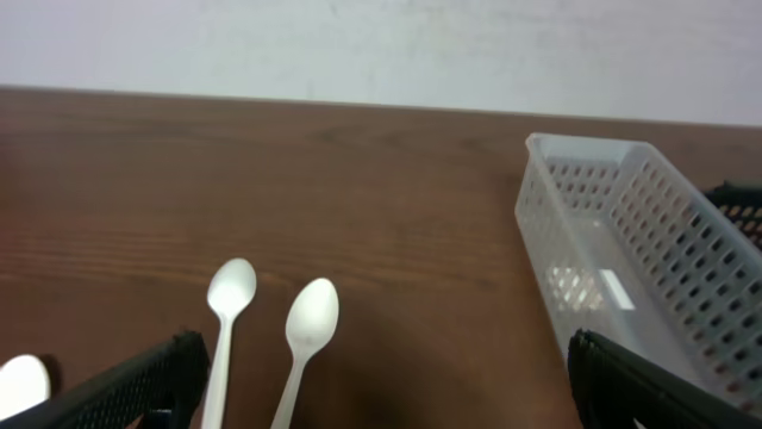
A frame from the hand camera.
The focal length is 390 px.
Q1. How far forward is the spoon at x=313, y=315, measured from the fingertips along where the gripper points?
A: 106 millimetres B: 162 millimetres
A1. B

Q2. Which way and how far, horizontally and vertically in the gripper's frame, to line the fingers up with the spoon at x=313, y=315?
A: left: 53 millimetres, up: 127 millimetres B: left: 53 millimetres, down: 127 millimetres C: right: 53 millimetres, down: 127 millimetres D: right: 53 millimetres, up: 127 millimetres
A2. B

